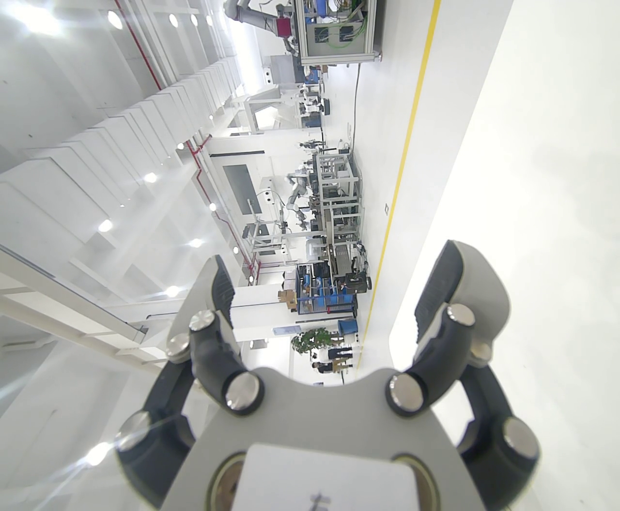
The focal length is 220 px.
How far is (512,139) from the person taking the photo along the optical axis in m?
0.281

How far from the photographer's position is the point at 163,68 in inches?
156.85

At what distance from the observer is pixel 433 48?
1.593m

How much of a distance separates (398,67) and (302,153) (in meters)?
3.979

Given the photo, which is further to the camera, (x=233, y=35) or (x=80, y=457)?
(x=233, y=35)

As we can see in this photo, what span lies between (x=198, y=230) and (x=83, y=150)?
2.977 metres

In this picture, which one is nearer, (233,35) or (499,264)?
(499,264)

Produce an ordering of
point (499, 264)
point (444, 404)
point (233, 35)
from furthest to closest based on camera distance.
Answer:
point (233, 35), point (444, 404), point (499, 264)

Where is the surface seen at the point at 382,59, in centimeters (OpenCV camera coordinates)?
(61.7, -206.2, 247.2)

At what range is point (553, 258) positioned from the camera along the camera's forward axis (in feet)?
0.767

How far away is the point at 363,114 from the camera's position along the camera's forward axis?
133.82 inches

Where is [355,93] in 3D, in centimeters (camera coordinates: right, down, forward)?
(44.8, -240.6, 354.7)

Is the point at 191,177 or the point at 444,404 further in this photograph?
the point at 191,177

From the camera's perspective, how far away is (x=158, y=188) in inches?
165.88

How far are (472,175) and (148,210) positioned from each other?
5032 millimetres

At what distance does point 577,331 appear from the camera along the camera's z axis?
213 mm

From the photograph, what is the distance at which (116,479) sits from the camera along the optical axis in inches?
143.86

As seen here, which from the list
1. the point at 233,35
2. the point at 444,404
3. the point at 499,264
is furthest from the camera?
the point at 233,35

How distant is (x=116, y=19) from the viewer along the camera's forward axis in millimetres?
3264

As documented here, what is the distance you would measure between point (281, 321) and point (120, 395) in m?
3.338

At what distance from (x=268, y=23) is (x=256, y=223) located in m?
4.674

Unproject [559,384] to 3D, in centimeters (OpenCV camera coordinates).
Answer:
(24.6, 15.6, 22.9)

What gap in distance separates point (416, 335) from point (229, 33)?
23.507ft
